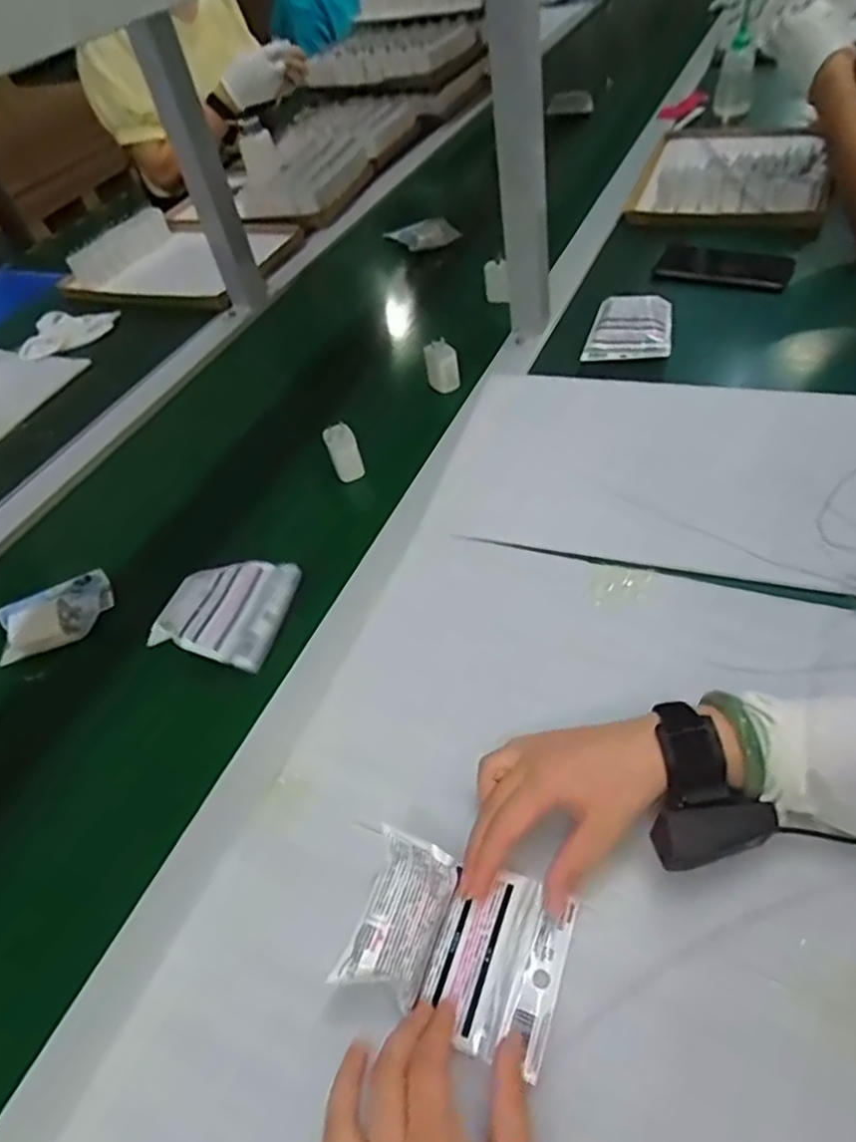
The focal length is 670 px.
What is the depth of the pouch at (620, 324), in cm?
79.0
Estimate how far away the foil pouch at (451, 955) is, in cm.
39.2
